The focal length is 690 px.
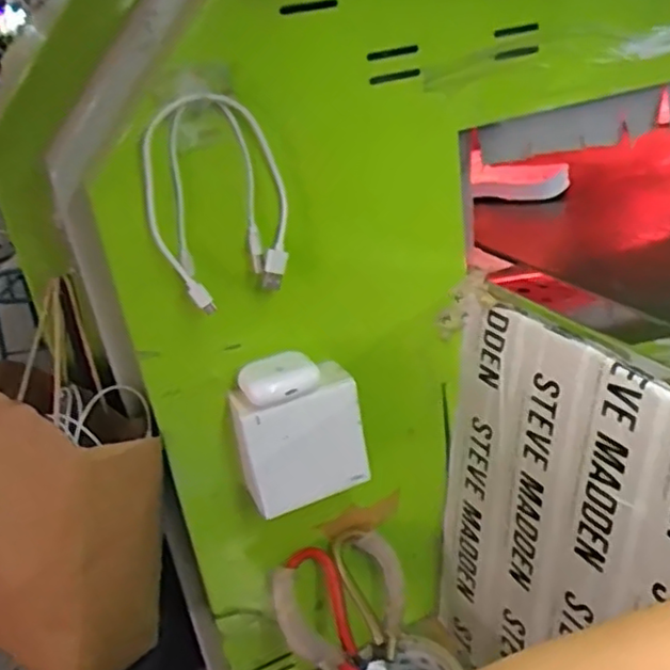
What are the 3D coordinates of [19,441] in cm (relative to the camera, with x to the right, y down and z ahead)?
(-22.8, 7.7, 49.9)

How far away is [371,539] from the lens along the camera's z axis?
1.947 ft

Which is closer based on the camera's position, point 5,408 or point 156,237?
point 156,237

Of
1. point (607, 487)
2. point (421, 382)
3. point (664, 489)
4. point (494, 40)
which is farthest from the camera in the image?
point (421, 382)

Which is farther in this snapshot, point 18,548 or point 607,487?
point 18,548

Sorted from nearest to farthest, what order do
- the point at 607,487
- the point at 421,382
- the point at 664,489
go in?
the point at 664,489 → the point at 607,487 → the point at 421,382

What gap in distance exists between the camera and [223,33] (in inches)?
16.60

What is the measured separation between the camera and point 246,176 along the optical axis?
0.44m

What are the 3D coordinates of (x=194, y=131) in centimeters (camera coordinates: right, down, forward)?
(-8.6, -12.4, 42.1)

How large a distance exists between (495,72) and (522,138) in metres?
0.08

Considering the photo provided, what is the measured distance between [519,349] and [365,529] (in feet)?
0.70

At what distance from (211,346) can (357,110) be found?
0.630ft

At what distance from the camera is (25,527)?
0.51 metres

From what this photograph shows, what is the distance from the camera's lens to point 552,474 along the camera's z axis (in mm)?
492

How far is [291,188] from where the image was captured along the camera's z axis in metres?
0.48

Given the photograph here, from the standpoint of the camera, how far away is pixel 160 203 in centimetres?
41.8

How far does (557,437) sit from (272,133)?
0.28 meters

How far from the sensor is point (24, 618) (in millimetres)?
508

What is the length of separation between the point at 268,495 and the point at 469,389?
0.19 m

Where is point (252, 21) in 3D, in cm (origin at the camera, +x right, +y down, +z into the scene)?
(-5.1, -19.3, 42.6)

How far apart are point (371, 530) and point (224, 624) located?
146 millimetres

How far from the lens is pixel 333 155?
482 millimetres

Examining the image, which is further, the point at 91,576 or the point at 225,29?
the point at 91,576
